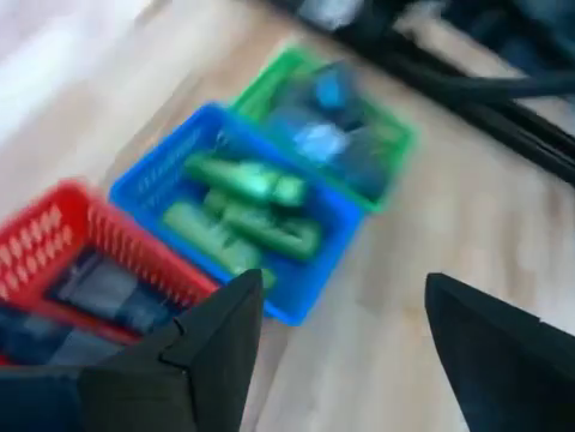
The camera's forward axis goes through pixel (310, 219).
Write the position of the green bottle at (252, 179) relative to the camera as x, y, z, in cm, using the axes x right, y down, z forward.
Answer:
-4.6, -3.2, 30.7
